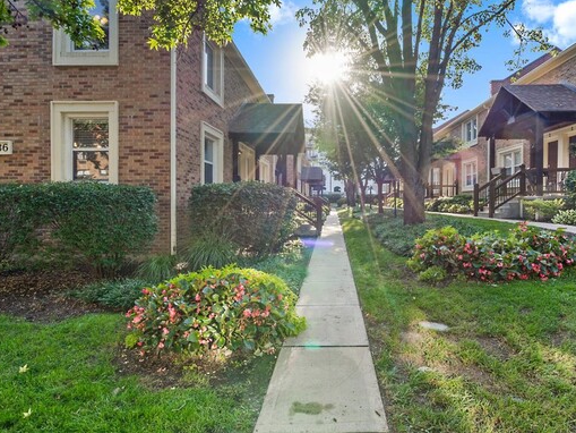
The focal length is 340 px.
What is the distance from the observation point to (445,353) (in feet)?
9.62

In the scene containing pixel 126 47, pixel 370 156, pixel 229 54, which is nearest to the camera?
pixel 126 47

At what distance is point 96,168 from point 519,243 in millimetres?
8027

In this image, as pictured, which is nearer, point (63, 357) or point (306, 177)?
point (63, 357)

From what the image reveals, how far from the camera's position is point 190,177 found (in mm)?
8106

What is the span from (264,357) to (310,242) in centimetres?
699

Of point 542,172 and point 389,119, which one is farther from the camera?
point 389,119

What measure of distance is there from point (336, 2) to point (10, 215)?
312 inches

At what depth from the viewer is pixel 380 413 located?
2.24 m

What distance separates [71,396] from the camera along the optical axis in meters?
2.66

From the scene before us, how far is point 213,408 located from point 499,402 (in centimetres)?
191

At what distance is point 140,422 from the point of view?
229 centimetres

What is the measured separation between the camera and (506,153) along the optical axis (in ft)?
56.5

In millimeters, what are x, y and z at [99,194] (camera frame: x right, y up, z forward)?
(-2877, 351, 5576)

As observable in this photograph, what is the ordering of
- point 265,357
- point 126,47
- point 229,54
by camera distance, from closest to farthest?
point 265,357, point 126,47, point 229,54

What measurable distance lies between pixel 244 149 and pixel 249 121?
190cm

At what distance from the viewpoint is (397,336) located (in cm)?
334

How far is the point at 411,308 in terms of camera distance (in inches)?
158

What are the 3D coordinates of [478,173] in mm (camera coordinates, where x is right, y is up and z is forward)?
(11246, 2516, 19245)

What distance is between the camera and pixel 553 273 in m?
4.34

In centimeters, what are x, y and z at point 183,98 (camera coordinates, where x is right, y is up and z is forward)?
(-225, 260, 770)

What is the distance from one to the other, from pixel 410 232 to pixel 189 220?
17.0ft

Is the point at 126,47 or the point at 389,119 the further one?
the point at 389,119
